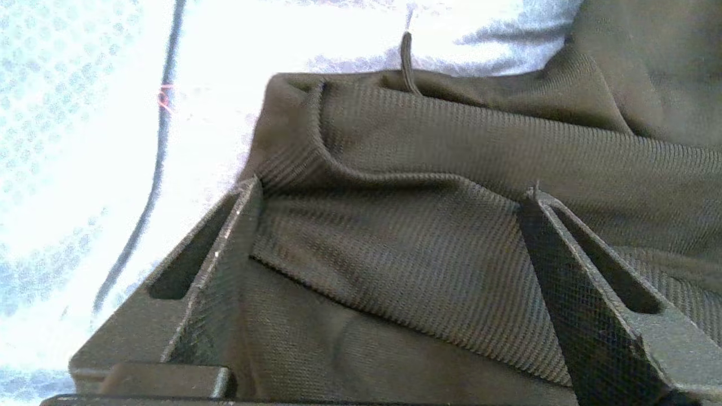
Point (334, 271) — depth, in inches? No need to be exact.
6 in

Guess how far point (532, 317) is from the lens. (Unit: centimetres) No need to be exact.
15 cm

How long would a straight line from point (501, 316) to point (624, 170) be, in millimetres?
99 mm

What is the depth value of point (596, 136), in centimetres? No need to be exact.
17 cm

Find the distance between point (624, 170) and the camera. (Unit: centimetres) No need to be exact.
18 cm

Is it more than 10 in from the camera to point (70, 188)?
no

